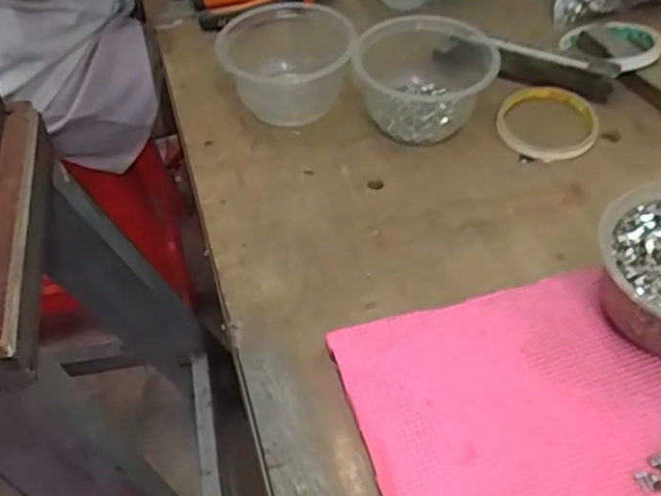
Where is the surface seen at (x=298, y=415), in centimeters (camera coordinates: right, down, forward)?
(-2.0, 10.3, 41.4)

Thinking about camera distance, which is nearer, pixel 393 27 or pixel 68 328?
pixel 393 27

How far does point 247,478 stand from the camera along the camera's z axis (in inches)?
41.40

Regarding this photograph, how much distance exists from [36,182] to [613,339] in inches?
20.58

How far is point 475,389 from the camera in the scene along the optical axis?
410 millimetres

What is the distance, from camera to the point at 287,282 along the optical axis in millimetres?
475

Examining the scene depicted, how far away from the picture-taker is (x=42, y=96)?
884 millimetres

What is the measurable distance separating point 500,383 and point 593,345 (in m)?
0.07

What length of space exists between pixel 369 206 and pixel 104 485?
39.3 centimetres

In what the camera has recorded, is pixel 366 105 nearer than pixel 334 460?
No

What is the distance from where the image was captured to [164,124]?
961 millimetres

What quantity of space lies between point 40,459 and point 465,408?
1.369 ft

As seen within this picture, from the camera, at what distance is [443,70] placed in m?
0.62

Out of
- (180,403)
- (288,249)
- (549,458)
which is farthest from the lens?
(180,403)

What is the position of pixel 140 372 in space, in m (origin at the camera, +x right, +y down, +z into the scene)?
(-0.340, 0.224, 1.194)

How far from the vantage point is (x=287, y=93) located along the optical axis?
573 mm

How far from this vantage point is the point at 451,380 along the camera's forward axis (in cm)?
41.4

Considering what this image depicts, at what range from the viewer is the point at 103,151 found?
3.195 feet

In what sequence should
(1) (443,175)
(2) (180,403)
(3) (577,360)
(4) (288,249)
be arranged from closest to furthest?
(3) (577,360) → (4) (288,249) → (1) (443,175) → (2) (180,403)

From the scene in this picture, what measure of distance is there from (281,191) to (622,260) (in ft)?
0.83

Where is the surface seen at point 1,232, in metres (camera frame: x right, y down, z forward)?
(-0.269, -0.013, 0.547)

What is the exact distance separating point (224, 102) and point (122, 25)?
1.341ft

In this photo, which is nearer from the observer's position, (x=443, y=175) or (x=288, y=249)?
(x=288, y=249)
